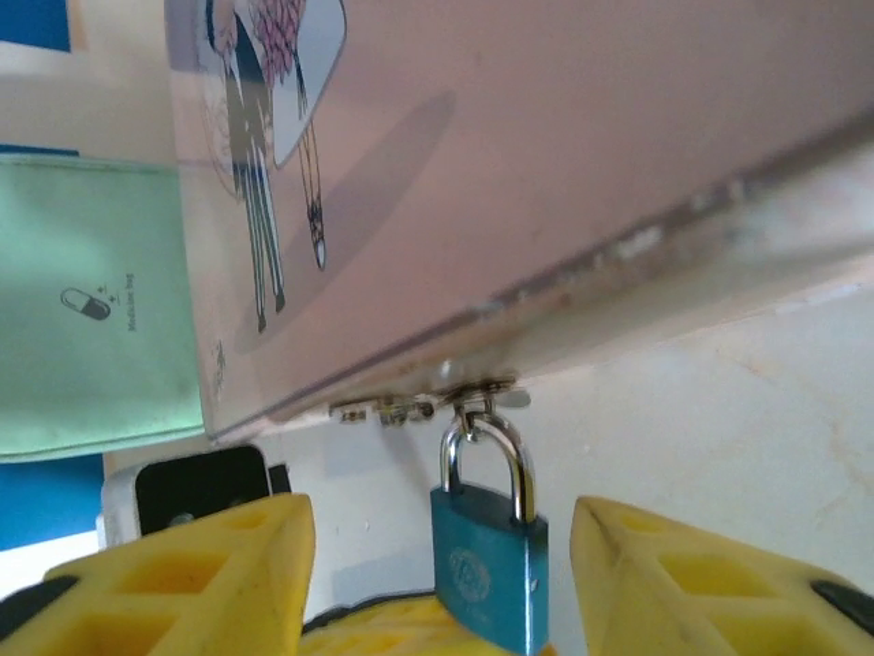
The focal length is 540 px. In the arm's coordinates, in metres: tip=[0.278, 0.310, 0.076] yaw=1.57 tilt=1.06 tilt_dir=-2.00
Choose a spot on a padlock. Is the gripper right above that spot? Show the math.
Padlock: at (490, 581)
Going straight down, the gripper lands at: (526, 497)
Offset right in the picture ≈ -0.003 m
Offset up in the picture ≈ -0.017 m
Picture right, in the arm's axes = (cos(yaw), sin(yaw)) = (cos(1.57), sin(1.57)) = (0.001, 1.000)
Picture up, in the arm's axes = (-sin(yaw), cos(yaw)) = (-1.000, 0.001)
Move = offset right * picture right + offset up * picture up = -0.003 * (0.001, 1.000) + (-0.017) * (-1.000, 0.001) = (0.017, -0.003) m
Goal = tip + move = (0.278, 0.310) + (0.017, -0.003) = (0.295, 0.307) m
Length of the move = sqrt(0.017^2 + (-0.003)^2) = 0.017 m
Lined up (within 0.02 m)? 0.017 < 0.02, so yes
